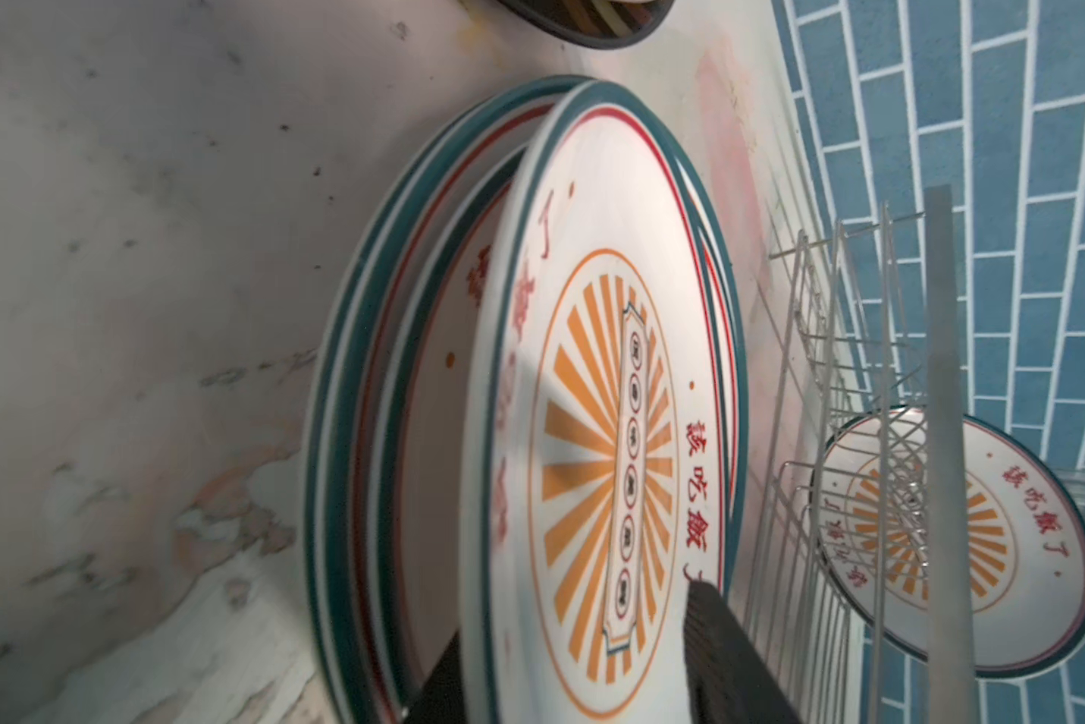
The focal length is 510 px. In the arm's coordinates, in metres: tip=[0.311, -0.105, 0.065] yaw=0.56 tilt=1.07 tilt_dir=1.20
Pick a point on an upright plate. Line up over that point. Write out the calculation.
Upright plate: at (1029, 548)
Where the gripper would land: (546, 593)
Offset right in the picture ≈ 0.401 m
Offset up in the picture ≈ -0.085 m (measured parallel to the ground, though from here the point appears above the landing spot)
Picture right, in the arm's axes = (cos(yaw), sin(yaw)) = (cos(0.56), sin(0.56)) = (0.847, 0.531)
Picture up, in the arm's axes = (-sin(yaw), cos(yaw)) = (-0.531, 0.847)
Move = offset right × picture right + offset up × picture up = 0.401 × (0.847, 0.531) + (-0.085) × (-0.531, 0.847) = (0.385, 0.141) m
Goal = tip + move = (0.311, -0.105) + (0.385, 0.141) = (0.696, 0.036) m
Length of the move = √(0.385² + 0.141²) = 0.410 m
Already lined up (within 0.02 m)? 0.410 ≥ 0.02, so no
